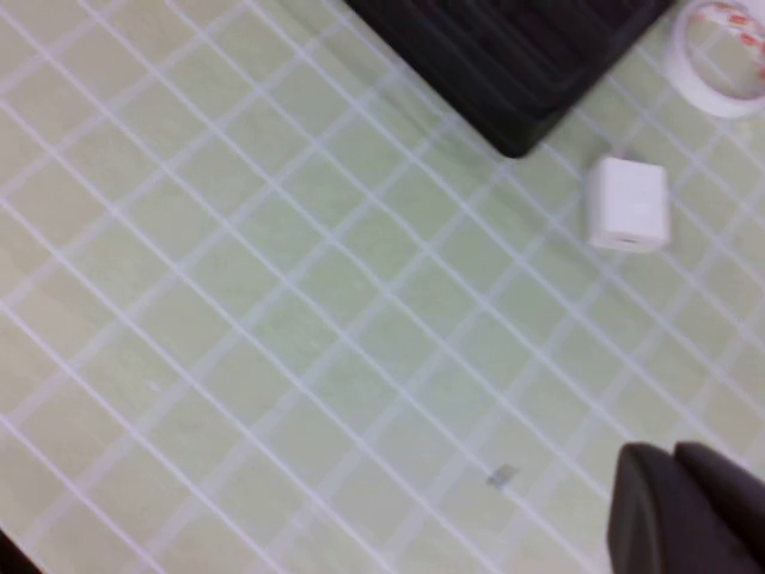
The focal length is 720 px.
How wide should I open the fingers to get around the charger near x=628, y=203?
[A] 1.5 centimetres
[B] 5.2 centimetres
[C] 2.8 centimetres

[B]

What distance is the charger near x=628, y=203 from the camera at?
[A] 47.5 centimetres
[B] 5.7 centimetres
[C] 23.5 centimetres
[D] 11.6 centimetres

[A]

